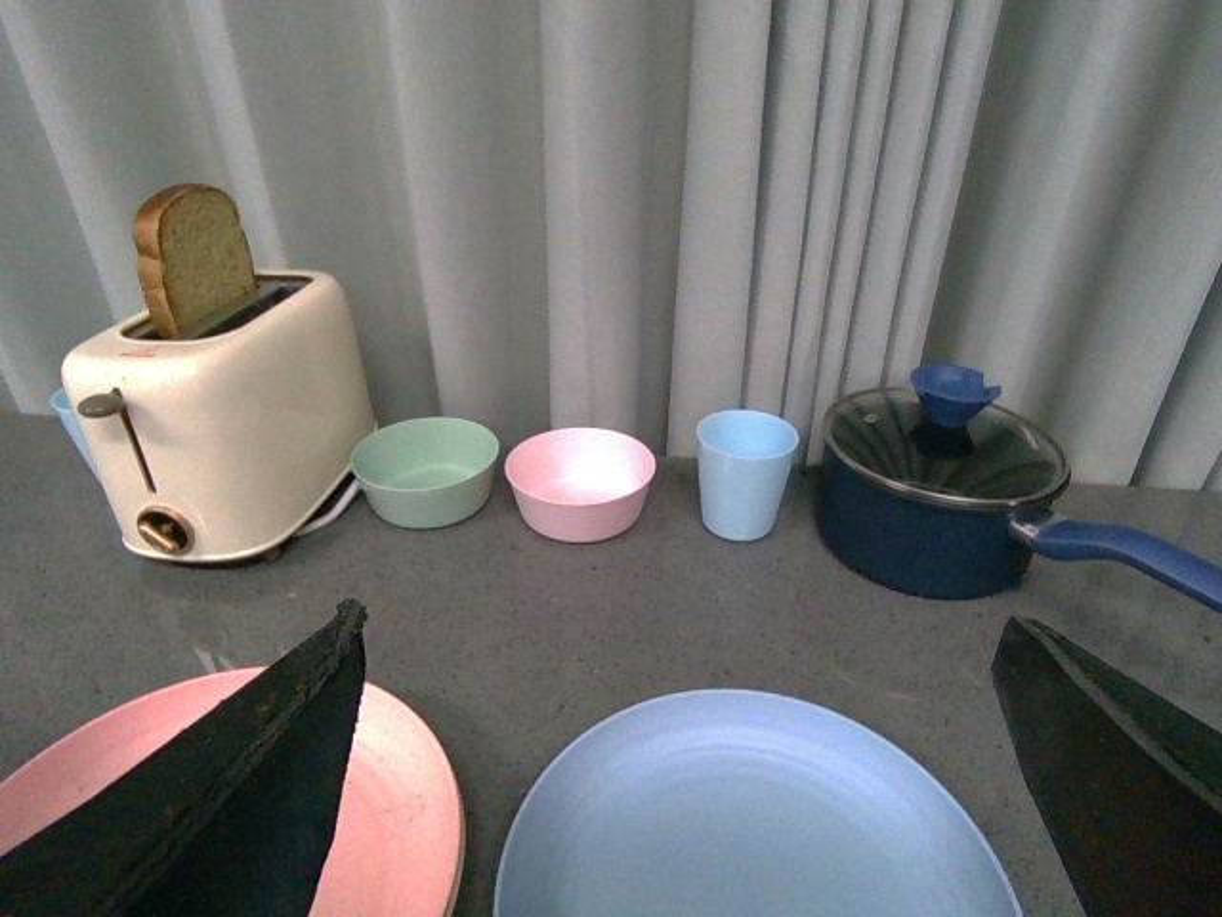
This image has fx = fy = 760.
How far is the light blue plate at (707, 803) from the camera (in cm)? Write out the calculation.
True size ≈ 20.7 cm
Edge pixels: (524, 803), (957, 803)
Apparent size = 957 − 524 = 433 px
Depth = focal length × true size / apparent size = 760 × 20.7 / 433 = 36.3 cm
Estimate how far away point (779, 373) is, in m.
0.64
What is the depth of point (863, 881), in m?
0.35
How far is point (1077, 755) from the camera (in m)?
0.08
